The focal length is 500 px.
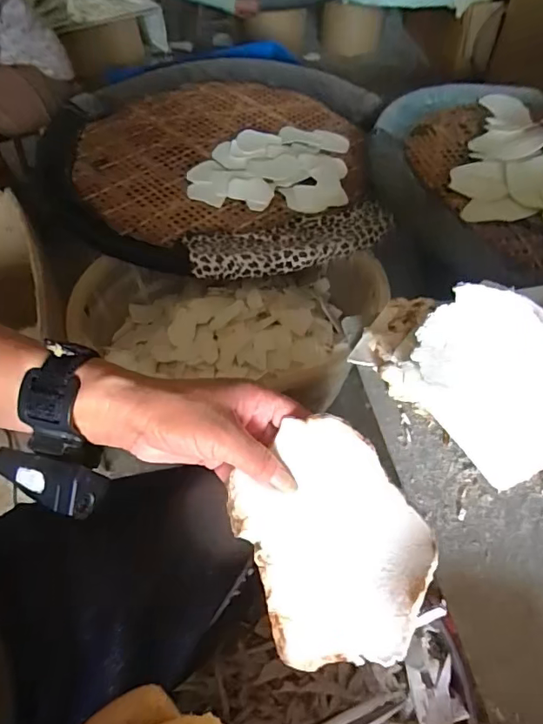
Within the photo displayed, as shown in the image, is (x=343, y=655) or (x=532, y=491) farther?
(x=532, y=491)

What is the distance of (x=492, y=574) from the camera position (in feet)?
1.22

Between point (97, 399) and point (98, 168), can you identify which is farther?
point (98, 168)

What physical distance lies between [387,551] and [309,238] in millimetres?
765

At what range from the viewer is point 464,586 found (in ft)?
1.21

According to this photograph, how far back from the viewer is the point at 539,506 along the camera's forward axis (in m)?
0.40

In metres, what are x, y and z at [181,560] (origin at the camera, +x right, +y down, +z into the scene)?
(-0.078, 0.172, 0.431)

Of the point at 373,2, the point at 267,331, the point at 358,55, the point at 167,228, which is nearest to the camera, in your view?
the point at 267,331

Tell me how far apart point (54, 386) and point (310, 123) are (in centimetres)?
125.6

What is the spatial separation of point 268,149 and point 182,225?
32.1 centimetres

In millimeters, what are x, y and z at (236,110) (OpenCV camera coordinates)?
(-98, -697, 1381)

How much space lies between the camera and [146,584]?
410 mm

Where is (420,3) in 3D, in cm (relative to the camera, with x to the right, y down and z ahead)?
(59.6, -143.4, 198.8)

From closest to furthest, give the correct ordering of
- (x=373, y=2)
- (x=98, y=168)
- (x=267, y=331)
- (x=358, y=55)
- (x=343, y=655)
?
(x=343, y=655) → (x=267, y=331) → (x=98, y=168) → (x=373, y=2) → (x=358, y=55)

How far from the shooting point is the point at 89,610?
38.5cm

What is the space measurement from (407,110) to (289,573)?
1376 mm

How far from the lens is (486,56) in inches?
74.52

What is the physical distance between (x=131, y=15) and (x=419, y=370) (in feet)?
7.96

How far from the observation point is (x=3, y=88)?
4.221ft

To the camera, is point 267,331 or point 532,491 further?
point 267,331

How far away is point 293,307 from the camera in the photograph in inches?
39.14

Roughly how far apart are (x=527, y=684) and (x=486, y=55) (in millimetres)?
2174

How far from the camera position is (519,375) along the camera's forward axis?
1.431ft
